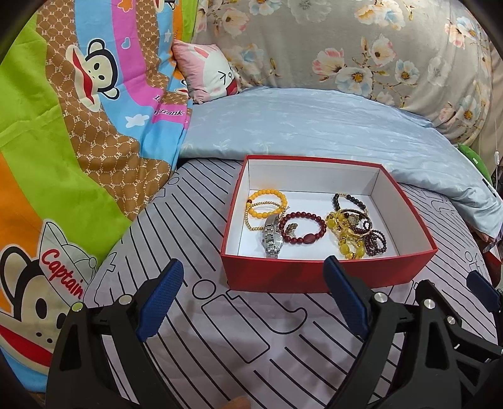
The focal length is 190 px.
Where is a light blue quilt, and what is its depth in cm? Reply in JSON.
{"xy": [259, 121], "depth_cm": 50.6}
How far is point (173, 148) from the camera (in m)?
0.392
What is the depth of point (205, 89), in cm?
74.2
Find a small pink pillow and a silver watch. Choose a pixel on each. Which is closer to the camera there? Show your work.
Small pink pillow: at (210, 77), depth ≈ 73.2 cm
Silver watch: at (271, 235), depth ≈ 23.4 cm
Depths: 23.4 < 73.2
Answer: silver watch
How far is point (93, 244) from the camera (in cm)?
20.2
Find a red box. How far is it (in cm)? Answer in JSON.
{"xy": [310, 182], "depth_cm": 30.5}
